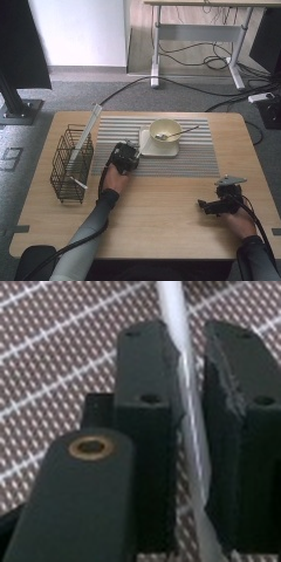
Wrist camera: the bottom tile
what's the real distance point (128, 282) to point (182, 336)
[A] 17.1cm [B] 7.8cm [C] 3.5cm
C
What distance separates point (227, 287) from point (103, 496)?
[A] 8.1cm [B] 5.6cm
A
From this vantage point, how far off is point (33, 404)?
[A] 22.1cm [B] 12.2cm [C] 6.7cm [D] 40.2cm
B
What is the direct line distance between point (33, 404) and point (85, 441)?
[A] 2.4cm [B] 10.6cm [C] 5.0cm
C
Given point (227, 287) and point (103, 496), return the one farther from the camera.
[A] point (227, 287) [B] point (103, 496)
A
